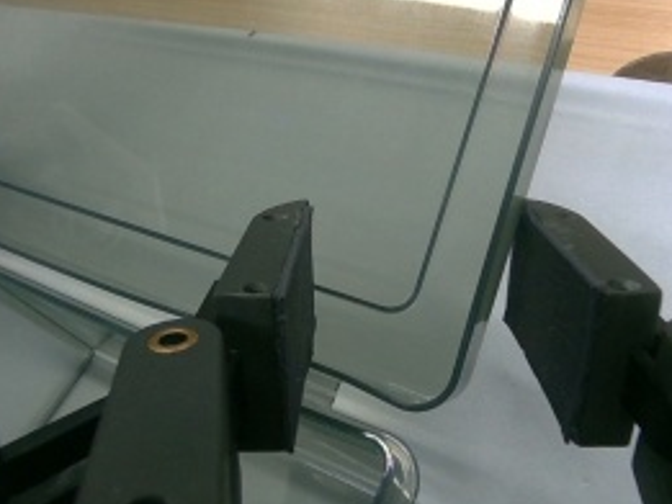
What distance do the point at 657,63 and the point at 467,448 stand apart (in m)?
0.15

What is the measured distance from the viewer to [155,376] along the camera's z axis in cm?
6.7

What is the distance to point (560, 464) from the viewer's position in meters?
0.11

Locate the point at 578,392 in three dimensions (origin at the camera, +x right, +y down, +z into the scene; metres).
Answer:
(0.034, 0.020, 0.077)

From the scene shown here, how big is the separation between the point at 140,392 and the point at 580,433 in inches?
2.38

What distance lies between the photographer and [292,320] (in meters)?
0.08

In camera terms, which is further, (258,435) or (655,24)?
(655,24)

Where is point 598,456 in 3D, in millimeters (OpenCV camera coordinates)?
(52, 41, 107)

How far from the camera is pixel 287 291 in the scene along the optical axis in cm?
7.9

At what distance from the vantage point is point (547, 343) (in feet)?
0.29

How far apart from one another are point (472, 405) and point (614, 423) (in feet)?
0.14

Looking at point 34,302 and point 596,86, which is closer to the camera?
point 34,302

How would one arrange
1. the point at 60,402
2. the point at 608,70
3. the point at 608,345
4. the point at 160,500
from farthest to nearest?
the point at 608,70 > the point at 60,402 > the point at 608,345 > the point at 160,500

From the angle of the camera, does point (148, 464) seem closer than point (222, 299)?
Yes

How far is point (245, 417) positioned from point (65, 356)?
3.37 inches

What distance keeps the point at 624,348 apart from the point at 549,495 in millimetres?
47

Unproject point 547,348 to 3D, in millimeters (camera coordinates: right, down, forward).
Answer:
(34, 16, 88)

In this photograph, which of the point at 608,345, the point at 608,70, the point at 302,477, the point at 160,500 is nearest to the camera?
the point at 160,500

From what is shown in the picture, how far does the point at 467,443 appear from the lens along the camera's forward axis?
115mm

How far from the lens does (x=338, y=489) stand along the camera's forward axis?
0.12 m

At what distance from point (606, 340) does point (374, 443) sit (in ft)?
0.12

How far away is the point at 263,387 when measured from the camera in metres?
0.08

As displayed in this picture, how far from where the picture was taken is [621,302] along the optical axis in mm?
71
